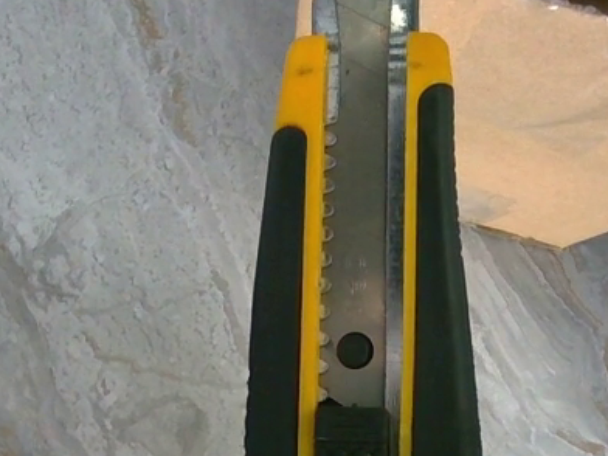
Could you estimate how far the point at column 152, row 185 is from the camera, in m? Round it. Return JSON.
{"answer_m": 0.28}

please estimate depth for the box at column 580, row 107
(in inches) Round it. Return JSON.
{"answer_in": 6}

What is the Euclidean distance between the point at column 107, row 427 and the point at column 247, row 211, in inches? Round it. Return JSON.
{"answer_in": 4}

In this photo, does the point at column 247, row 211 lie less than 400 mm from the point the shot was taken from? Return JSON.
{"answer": true}

